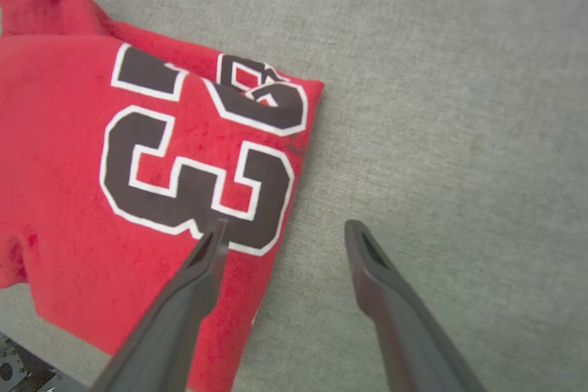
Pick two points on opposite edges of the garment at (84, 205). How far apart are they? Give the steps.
Physical size: about 15.6 cm
Edge pixels: (44, 318), (147, 31)
Apparent size = sqrt((147 - 44)^2 + (318 - 31)^2) = 305 px
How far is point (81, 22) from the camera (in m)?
0.146
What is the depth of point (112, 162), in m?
0.118
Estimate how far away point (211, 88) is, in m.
0.115
